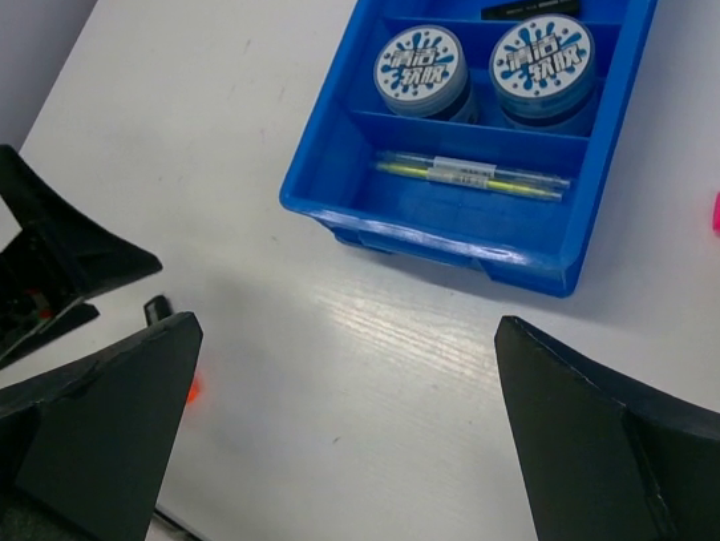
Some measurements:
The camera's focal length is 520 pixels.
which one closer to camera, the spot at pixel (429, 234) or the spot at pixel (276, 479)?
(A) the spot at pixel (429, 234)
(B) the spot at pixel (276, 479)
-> A
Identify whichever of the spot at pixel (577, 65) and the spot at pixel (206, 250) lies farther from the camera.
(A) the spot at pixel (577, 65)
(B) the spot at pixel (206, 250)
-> B
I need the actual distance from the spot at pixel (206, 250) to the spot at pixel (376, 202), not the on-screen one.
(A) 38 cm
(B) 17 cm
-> B
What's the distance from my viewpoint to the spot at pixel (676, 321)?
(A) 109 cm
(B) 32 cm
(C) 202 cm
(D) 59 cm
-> B
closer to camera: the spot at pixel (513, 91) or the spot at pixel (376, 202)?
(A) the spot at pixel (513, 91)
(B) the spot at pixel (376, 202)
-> A
